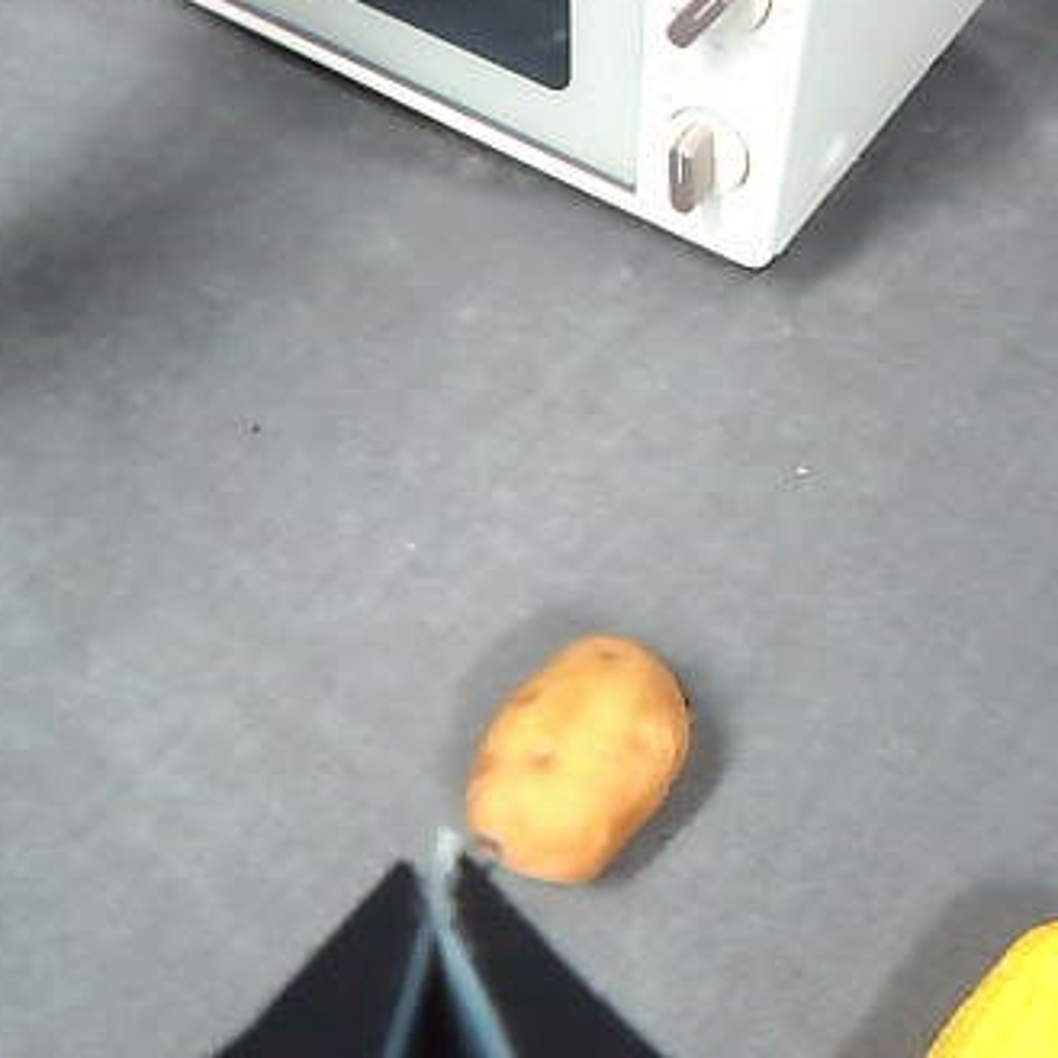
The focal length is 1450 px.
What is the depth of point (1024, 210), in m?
0.632
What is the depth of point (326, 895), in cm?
51.2
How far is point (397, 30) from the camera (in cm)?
62.5
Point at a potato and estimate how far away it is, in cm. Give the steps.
Location: (583, 750)
Opposite edges: (496, 853), (664, 662)
Size in the image = sqrt((664 - 496)**2 + (853 - 662)**2) = 254 px
Actual size ~ 8.7 cm
Distance from the camera = focal length * actual size / size in the image = 1450 * 8.7 / 254 = 49.7 cm
